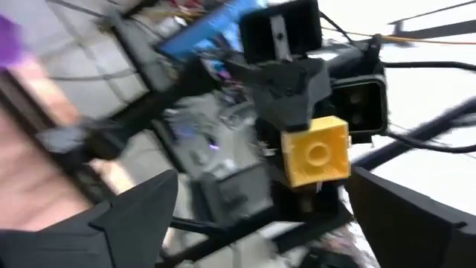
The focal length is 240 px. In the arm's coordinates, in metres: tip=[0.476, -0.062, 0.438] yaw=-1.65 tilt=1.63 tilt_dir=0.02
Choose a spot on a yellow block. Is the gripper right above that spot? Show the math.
Yellow block: pixel (316, 152)
Where the gripper would land: below the image
Error right in the image ≈ 0.010 m
Error up in the image ≈ 0.018 m
Image right, in the arm's axes = (cos(yaw), sin(yaw)) = (cos(-1.65), sin(-1.65)) = (-0.079, -0.997)
Image up, in the arm's axes = (-sin(yaw), cos(yaw)) = (0.997, -0.079)
Move = error right × image right + error up × image up = 0.010 × (-0.079, -0.997) + 0.018 × (0.997, -0.079) = (0.017, -0.011) m
New position = tip + move = (0.476, -0.062) + (0.017, -0.011) = (0.493, -0.073) m
Distance to move = √(0.017² + (-0.011)²) = 0.02025 m
Lined up (within 0.02 m)? 0.02025 ≥ 0.02, so no
